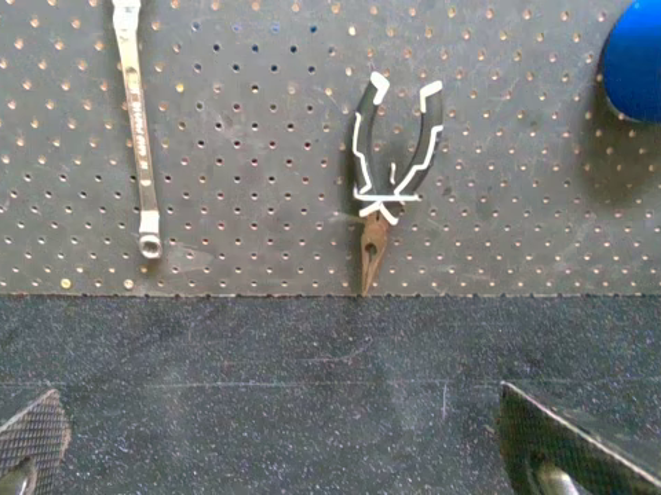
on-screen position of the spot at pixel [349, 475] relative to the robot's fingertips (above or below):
below
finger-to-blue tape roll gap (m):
0.35
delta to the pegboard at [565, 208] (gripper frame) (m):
right: 0.22; down: 0.06; forward: 0.28
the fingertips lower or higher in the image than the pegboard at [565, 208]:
lower
